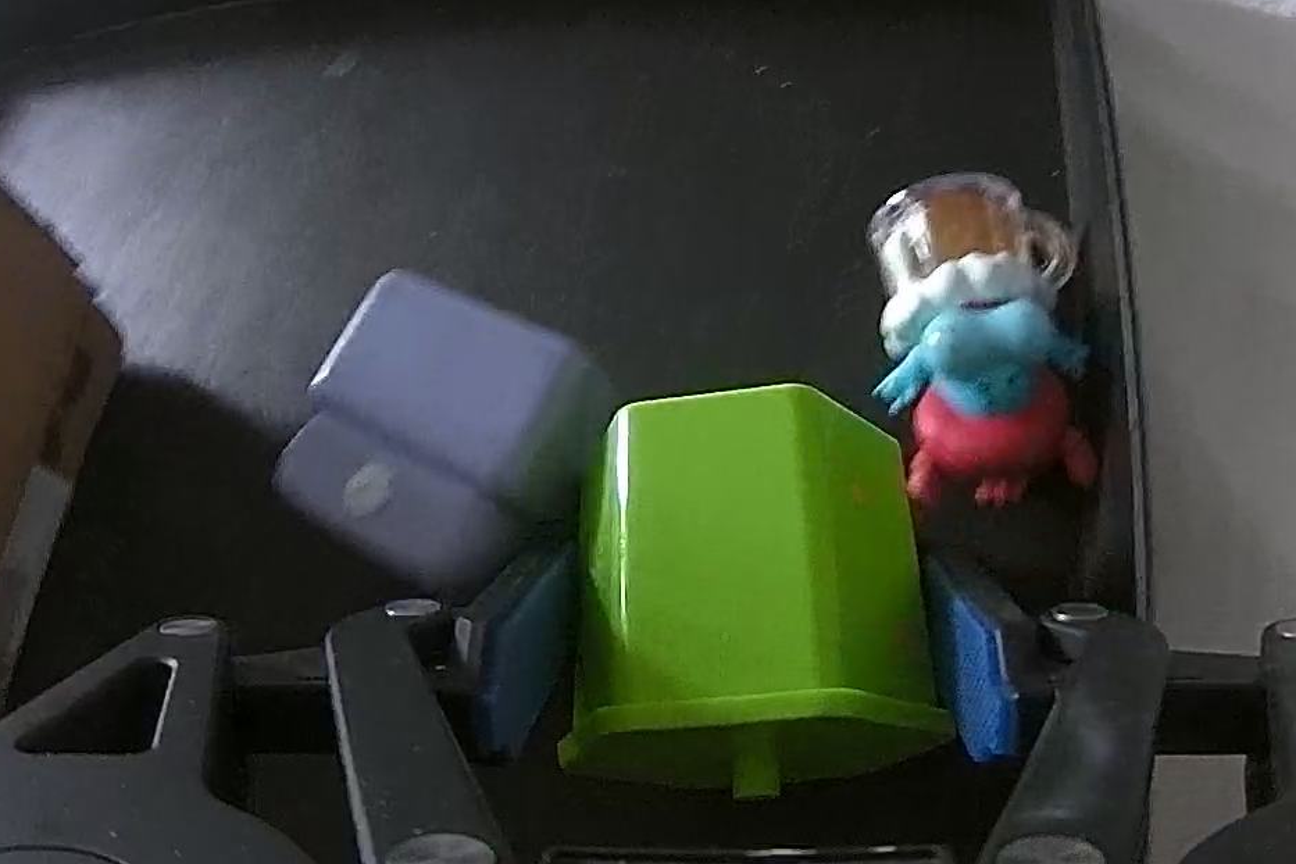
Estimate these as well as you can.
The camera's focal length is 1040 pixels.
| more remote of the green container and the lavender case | The lavender case |
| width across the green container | 4.2 cm |
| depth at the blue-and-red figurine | 17.1 cm |
